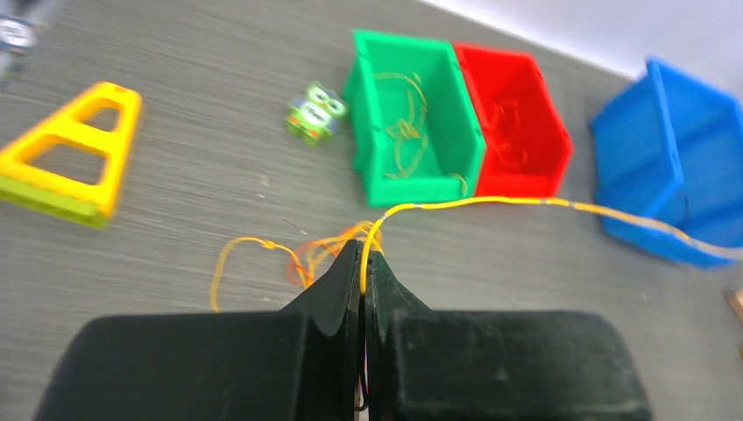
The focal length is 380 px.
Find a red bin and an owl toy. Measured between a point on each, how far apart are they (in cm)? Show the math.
Red bin: at (527, 138), depth: about 47.9 cm
Owl toy: at (318, 110), depth: about 41.5 cm
Offset across the image: about 25.7 cm
Depth offset = 47.9 - 41.5 = 6.4 cm
Total distance = sqrt(offset across the image^2 + depth offset^2) = sqrt(25.7^2 + 6.4^2) = 26.5 cm
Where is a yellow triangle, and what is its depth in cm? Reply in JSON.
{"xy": [63, 129], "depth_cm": 32.6}
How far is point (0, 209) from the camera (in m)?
0.301
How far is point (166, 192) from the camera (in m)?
0.347
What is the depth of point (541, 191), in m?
0.449
